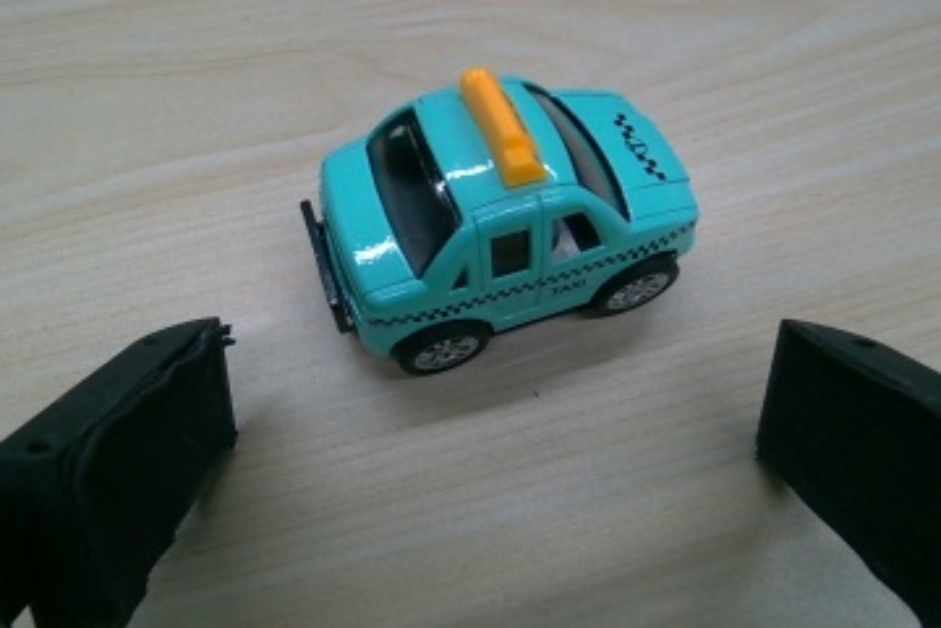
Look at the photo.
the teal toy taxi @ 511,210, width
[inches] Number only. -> 1.6
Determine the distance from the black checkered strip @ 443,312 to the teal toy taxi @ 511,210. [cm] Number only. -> 2.0
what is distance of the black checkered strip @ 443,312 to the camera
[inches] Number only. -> 3.6
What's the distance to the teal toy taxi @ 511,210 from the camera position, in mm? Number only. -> 81
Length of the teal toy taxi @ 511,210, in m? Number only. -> 0.065
